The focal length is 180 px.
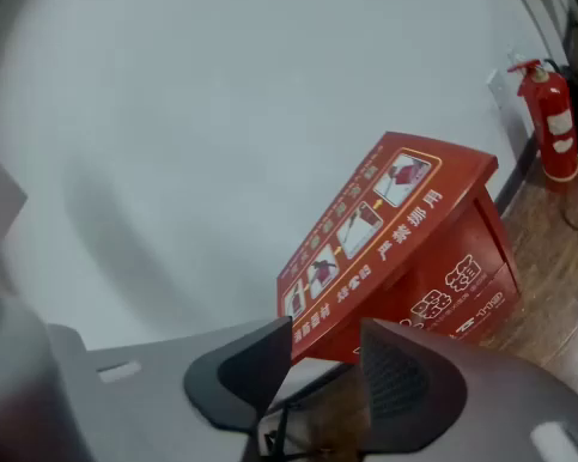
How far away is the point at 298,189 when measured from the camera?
299 millimetres

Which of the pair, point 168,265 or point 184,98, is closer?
point 184,98

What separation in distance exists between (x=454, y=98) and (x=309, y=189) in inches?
13.41

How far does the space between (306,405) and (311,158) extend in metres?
0.93

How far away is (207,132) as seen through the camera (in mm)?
267

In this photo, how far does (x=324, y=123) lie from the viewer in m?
0.26

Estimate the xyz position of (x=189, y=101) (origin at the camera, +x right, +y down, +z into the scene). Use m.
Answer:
(-0.165, -0.203, 0.246)

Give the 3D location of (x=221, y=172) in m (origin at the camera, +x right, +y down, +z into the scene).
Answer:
(-0.111, -0.094, 0.292)

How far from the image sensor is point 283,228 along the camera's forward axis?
1.057 ft

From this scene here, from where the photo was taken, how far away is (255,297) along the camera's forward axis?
0.38 metres

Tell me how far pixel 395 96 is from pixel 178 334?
0.75 meters

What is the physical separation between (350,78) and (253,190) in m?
0.24

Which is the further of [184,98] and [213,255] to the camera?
[213,255]

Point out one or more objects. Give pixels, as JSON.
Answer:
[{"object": "box", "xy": [403, 238]}]

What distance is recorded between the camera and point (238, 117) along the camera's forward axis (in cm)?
25.8

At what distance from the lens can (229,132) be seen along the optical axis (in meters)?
0.27

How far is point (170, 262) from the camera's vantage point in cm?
36.2
